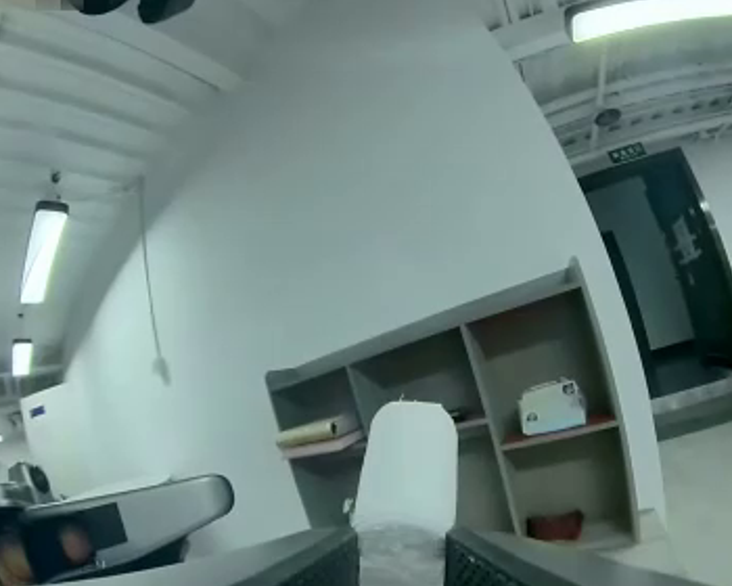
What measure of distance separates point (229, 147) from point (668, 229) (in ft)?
13.312

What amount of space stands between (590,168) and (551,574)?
145.85 inches

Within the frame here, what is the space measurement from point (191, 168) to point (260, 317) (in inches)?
39.18

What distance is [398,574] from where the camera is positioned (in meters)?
0.083

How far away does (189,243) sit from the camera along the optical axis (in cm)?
145.8

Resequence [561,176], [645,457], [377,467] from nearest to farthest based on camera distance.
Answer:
[377,467], [645,457], [561,176]

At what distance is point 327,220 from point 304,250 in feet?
0.395

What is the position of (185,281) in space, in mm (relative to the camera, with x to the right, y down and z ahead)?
(-854, -81, 1444)

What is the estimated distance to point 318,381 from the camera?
2.973ft

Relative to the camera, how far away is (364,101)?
3.285 feet

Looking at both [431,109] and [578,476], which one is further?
[431,109]

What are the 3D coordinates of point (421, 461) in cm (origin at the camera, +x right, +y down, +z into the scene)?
(2.0, 6.2, 10.4)

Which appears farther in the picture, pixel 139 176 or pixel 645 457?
pixel 139 176

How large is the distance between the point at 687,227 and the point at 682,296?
79.3cm

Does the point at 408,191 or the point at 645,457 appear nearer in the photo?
the point at 645,457

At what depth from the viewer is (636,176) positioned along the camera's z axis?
9.472 ft

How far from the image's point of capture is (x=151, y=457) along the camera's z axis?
1583 millimetres

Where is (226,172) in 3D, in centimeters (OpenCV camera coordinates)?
(-60.2, -53.5, 135.6)

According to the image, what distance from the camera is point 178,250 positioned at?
59.62 inches

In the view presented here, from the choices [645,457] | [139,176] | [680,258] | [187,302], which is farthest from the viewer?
[680,258]

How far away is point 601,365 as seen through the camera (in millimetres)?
503

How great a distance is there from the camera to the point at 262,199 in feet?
3.919

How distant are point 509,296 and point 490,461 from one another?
41.1 cm
